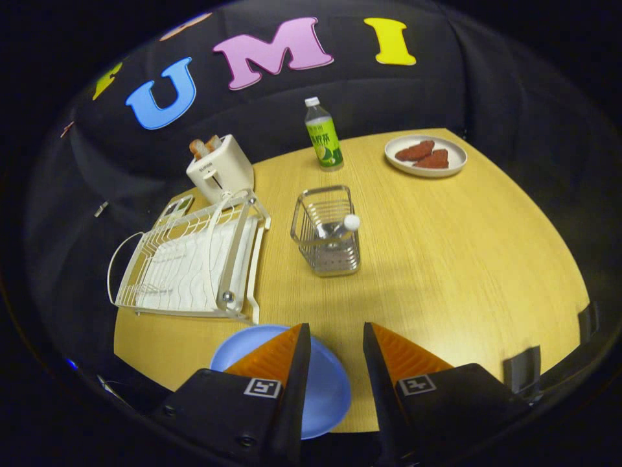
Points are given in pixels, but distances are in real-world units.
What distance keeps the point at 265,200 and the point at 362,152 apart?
0.947ft

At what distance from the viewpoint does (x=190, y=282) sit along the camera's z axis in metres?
0.37

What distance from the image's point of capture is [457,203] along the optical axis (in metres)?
0.31

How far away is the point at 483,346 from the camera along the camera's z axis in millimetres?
146

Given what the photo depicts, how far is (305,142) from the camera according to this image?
69.7 cm

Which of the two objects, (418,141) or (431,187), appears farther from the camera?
(418,141)

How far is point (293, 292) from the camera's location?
291mm

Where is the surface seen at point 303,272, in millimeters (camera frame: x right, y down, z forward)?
(-12, 66, 311)

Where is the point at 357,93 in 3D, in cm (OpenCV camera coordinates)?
(13.5, -54.1, 54.9)

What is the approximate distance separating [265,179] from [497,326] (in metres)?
0.62

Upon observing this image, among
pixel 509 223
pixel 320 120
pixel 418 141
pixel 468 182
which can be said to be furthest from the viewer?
pixel 418 141

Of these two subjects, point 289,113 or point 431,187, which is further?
point 289,113

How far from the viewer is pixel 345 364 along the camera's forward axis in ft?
0.64

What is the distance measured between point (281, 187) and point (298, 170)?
8.2cm

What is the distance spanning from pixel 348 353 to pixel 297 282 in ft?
0.45

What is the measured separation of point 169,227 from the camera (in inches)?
17.79

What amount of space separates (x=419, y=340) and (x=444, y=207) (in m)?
0.25

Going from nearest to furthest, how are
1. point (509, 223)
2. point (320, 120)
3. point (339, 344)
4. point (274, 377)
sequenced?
1. point (274, 377)
2. point (339, 344)
3. point (509, 223)
4. point (320, 120)

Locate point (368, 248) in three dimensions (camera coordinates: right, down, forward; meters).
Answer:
(0.085, 0.025, 0.302)

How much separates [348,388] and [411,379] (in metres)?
0.15

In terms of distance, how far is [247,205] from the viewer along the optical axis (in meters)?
0.36

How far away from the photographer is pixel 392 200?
360 mm

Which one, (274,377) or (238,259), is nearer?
(274,377)
